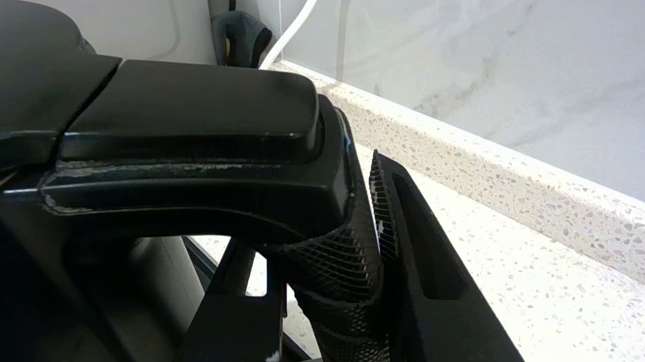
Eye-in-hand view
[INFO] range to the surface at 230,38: 40.6 centimeters.
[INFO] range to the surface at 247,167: 6.9 centimeters.
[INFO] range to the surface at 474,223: 29.4 centimeters.
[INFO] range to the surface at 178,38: 39.8 centimeters.
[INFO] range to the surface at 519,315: 23.3 centimeters.
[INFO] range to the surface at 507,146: 30.8 centimeters.
